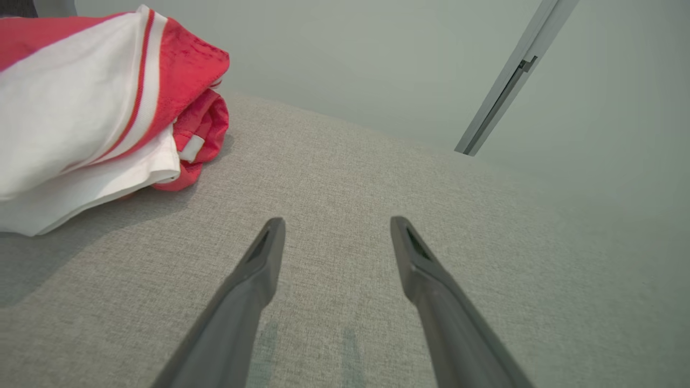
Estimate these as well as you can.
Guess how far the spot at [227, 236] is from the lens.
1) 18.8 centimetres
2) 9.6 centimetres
1
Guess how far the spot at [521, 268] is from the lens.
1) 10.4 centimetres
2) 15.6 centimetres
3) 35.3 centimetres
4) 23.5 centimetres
4
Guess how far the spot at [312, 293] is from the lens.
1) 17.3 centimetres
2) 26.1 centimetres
1
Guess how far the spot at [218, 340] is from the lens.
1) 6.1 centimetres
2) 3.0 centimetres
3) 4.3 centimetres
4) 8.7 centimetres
1
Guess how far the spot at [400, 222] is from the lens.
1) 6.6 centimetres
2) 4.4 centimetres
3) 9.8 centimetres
3
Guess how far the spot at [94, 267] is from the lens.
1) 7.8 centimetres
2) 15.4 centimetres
2
